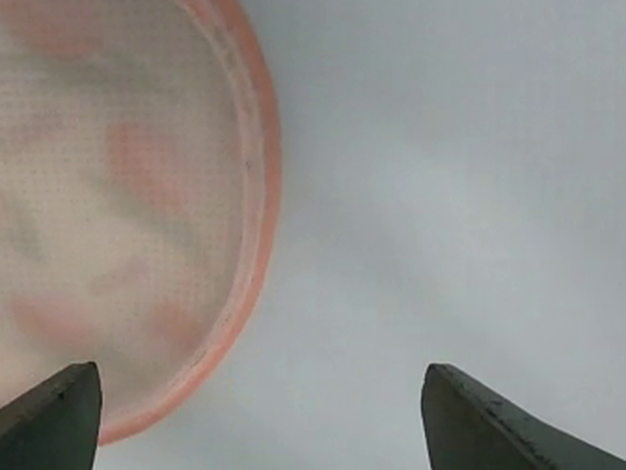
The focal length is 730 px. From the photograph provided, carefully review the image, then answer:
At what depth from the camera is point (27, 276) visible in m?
0.232

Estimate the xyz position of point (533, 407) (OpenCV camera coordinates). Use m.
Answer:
(0.081, 0.064, 0.272)

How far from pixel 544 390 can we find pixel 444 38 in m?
0.135

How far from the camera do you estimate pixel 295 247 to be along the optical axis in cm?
23.8

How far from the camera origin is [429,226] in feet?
0.769

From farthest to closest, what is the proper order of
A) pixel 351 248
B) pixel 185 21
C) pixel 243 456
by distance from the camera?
1. pixel 243 456
2. pixel 351 248
3. pixel 185 21

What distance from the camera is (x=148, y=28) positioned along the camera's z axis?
0.651 ft

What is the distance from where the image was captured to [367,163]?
22.5cm

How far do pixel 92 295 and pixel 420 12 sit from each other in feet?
0.435

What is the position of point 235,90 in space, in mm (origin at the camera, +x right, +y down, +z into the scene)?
(-22, -39, 200)

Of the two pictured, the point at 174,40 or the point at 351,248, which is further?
the point at 351,248

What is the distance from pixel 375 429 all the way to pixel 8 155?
0.165 meters

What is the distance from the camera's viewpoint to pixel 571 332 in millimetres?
255

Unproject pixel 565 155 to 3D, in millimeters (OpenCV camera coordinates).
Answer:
(74, -23, 223)

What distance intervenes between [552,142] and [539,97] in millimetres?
15

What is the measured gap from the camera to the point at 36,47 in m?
0.203

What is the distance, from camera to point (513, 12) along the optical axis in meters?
0.203

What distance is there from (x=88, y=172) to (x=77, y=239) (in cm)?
2.3

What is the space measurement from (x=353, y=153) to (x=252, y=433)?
0.400 ft

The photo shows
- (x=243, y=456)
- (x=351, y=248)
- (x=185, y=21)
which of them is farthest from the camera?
(x=243, y=456)

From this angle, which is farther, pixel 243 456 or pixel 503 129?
pixel 243 456

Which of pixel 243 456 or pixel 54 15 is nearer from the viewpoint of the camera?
pixel 54 15

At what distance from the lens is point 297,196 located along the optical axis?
22.9 cm
